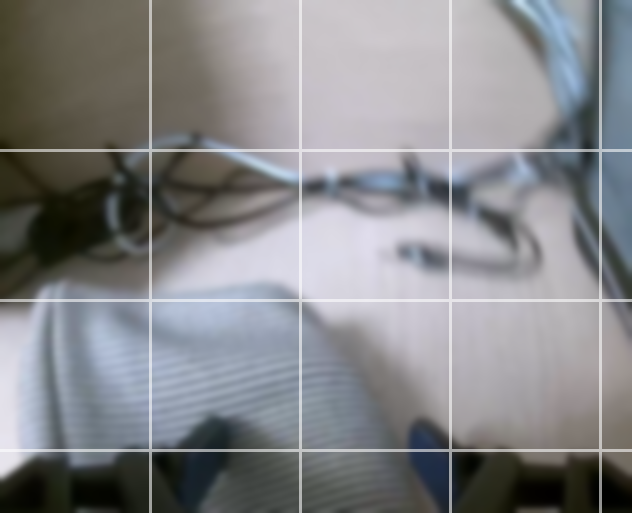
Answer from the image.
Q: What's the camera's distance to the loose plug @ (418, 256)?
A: 0.360 m
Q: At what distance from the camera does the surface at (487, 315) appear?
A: 0.301 m
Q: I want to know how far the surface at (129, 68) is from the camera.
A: 0.371 m
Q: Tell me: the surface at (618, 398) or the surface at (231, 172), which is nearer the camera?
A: The surface at (618, 398)
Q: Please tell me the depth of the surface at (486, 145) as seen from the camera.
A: 0.364 m
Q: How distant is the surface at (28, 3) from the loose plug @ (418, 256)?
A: 0.431 m
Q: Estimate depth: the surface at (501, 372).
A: 0.261 m
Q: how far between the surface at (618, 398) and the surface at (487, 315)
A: 0.106 m
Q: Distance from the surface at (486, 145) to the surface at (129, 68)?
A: 0.315 m
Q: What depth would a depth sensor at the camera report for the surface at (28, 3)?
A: 0.333 m
